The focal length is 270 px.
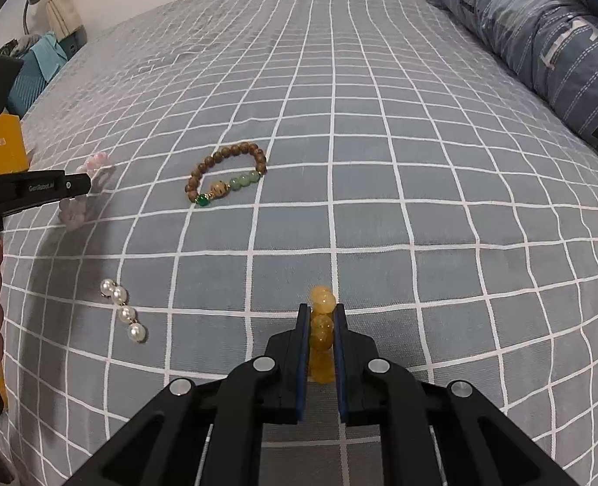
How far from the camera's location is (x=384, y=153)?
19.9cm

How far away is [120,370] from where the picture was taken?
128mm

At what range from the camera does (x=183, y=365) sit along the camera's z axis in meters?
0.13

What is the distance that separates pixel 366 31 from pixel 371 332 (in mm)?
558

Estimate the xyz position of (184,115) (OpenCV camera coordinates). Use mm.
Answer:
(-133, -143, 260)

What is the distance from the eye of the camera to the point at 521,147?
0.648 feet

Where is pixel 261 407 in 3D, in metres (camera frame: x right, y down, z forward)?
(-0.011, 0.043, 0.061)

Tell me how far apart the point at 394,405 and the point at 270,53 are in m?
0.47

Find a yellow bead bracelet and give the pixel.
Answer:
(321, 324)

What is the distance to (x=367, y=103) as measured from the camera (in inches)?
9.61

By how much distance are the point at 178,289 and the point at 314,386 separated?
98 mm

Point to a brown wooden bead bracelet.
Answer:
[225,175]

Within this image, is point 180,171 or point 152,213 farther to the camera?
point 180,171

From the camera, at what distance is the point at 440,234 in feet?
0.52

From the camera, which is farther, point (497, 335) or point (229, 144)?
point (229, 144)

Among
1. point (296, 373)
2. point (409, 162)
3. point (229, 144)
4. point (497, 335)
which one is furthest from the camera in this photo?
point (229, 144)

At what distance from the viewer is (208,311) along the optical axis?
0.15 metres

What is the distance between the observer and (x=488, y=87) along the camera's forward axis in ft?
0.94

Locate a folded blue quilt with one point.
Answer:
(579, 50)

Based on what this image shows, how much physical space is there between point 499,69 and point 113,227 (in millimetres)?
680
